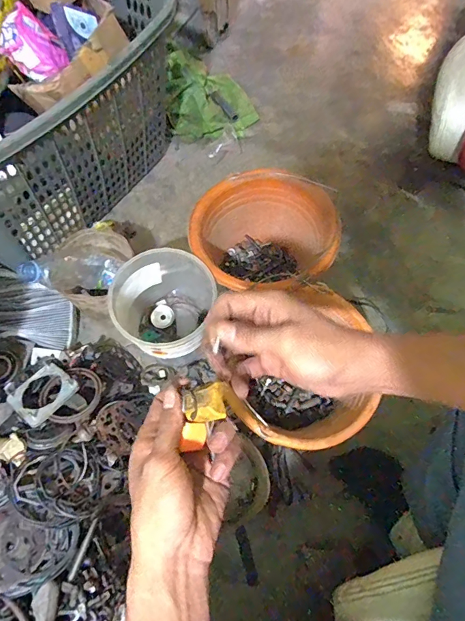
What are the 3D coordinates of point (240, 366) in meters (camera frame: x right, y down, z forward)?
(0.007, 0.052, 0.369)

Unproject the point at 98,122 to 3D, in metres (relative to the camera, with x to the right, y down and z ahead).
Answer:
(-0.220, -0.308, 0.651)

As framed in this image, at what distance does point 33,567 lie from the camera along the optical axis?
20.66 inches

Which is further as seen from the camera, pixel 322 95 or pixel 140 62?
pixel 322 95

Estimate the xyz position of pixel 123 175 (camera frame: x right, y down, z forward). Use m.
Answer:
(-0.222, -0.275, 0.807)

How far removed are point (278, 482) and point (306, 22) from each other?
1.21 meters

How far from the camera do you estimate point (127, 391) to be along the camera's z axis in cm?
68.3

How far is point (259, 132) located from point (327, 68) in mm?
302

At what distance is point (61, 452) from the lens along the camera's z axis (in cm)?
59.6

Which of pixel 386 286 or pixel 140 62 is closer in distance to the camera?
pixel 140 62

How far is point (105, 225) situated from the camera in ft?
2.69

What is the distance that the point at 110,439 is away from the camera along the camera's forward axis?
62.2 centimetres

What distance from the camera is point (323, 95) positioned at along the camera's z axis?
1.04 m

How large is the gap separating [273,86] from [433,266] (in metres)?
0.61

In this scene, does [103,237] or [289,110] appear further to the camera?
[289,110]

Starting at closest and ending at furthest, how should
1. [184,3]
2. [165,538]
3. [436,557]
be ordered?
[165,538] → [436,557] → [184,3]

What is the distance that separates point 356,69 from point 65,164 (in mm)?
858

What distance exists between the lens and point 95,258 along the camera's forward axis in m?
0.74

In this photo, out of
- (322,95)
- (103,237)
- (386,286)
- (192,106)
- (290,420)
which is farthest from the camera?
(322,95)

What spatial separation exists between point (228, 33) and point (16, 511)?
117.9 centimetres

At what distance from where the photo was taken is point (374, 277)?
2.780ft

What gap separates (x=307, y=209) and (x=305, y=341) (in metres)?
0.50

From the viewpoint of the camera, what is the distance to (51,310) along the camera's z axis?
2.508 feet
